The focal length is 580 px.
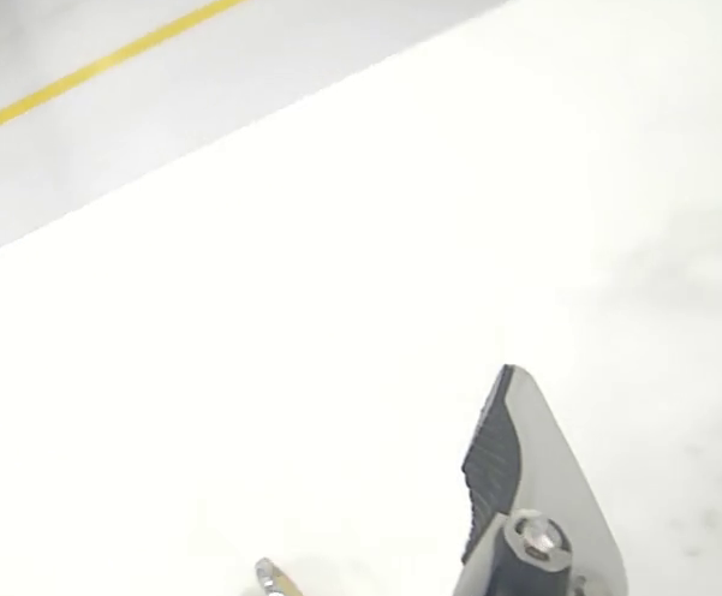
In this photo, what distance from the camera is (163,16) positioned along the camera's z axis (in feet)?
6.434

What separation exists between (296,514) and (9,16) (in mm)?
2635

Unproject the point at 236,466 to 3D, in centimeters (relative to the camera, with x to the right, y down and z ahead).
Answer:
(-6.9, 9.5, 31.5)

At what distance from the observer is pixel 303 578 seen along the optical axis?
283mm

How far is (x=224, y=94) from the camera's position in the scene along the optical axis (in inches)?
64.66

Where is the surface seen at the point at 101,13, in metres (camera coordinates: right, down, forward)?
(-0.942, -1.062, 2.033)

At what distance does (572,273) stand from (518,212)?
0.179 ft

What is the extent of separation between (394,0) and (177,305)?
5.525ft

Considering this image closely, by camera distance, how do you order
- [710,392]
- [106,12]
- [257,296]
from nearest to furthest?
[710,392], [257,296], [106,12]

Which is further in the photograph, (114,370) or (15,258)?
(15,258)

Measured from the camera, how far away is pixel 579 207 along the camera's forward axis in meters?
0.400

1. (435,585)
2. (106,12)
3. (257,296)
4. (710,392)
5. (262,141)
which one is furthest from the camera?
(106,12)

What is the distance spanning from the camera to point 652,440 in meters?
0.315

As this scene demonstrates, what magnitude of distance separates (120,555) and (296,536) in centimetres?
10.0

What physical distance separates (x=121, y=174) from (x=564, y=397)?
1.437m

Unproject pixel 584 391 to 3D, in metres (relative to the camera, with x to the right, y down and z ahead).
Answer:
(0.116, 0.050, 0.332)

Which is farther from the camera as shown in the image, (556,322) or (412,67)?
(412,67)

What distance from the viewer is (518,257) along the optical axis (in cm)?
38.2

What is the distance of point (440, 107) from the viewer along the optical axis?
18.20 inches

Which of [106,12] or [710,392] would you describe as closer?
[710,392]

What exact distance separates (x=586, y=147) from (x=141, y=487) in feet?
1.188

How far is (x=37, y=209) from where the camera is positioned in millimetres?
1467

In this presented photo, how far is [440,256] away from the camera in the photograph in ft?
1.268
